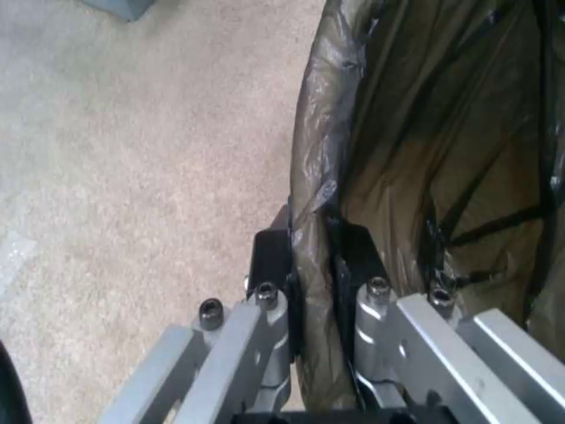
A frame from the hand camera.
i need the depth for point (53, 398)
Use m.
0.330

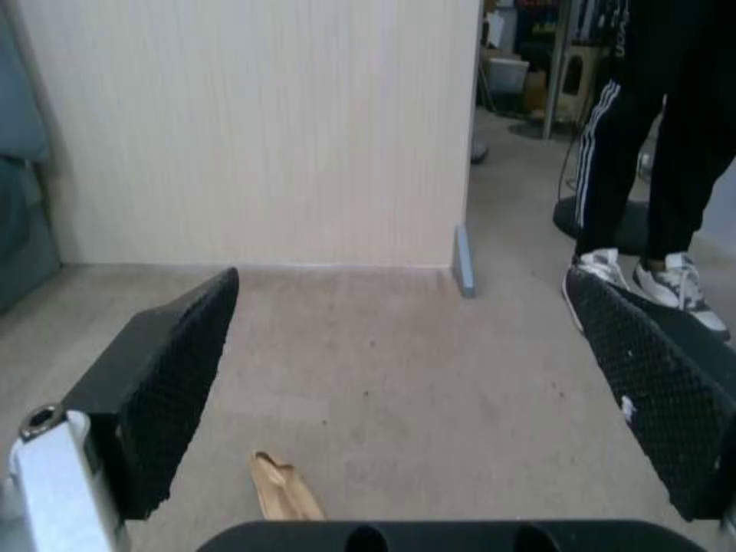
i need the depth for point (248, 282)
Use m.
1.134

